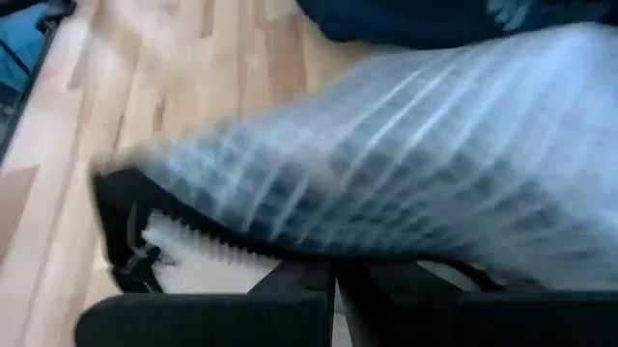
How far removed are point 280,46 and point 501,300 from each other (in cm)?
28.7

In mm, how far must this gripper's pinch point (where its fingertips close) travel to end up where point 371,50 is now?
193

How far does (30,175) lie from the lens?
0.294 metres

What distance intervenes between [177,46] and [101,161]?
0.140 metres

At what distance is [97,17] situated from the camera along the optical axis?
398mm

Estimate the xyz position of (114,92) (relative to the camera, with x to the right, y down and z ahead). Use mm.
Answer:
(-198, -85, 319)

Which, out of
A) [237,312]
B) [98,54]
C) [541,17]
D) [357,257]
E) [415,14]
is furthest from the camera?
[98,54]

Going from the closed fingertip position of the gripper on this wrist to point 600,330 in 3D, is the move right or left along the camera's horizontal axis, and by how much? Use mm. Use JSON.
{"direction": "right", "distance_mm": 22}

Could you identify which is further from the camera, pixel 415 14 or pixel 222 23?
pixel 222 23

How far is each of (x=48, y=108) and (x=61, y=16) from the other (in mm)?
172

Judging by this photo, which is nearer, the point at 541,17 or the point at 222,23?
the point at 541,17

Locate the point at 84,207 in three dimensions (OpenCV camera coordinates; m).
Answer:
(-0.186, 0.028, 0.260)

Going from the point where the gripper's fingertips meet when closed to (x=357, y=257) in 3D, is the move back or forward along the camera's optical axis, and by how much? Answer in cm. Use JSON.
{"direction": "back", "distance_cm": 3.4}

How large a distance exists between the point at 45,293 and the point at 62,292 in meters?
0.015

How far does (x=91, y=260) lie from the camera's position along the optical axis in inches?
9.20

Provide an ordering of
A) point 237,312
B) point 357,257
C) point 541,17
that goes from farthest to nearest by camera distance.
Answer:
point 541,17, point 357,257, point 237,312

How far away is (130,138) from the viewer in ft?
0.925

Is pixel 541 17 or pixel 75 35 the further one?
pixel 75 35

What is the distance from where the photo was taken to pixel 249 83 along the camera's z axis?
27.4 centimetres

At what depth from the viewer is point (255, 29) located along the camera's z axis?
12.04 inches

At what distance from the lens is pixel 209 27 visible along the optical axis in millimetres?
327

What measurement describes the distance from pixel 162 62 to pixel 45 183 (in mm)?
158

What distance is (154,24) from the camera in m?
0.356

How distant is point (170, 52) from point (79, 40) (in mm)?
157

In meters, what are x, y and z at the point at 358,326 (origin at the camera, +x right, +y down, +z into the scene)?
(0.013, 0.037, 0.076)

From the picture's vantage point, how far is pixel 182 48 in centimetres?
32.2

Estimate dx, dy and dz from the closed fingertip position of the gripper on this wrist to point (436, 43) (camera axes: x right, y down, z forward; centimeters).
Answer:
(7.7, -10.7, 10.0)
